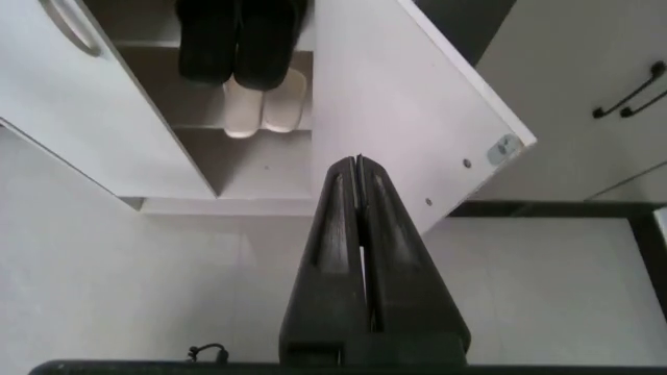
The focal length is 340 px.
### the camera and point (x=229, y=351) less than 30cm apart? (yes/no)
no

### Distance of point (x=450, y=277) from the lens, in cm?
99.3cm

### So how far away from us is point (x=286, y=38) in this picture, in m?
0.496m

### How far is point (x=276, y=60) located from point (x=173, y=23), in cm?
19.6cm

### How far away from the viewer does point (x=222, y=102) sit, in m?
0.691m

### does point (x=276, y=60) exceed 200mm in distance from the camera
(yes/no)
yes

